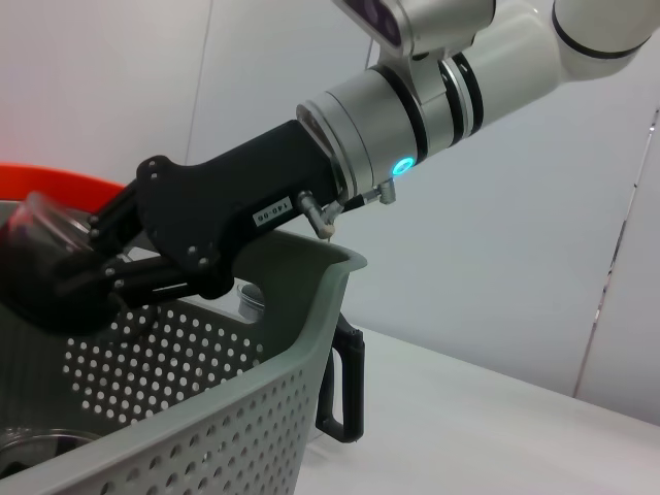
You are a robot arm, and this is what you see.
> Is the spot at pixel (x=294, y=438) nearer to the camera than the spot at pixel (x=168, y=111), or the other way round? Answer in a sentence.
It looks like the spot at pixel (x=294, y=438) is nearer.
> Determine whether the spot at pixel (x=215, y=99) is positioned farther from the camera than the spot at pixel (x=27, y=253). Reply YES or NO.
YES
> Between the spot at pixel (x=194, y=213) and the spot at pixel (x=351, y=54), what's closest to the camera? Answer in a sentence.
The spot at pixel (x=194, y=213) is nearer the lens.
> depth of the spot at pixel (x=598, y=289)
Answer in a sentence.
The depth is 817 mm.
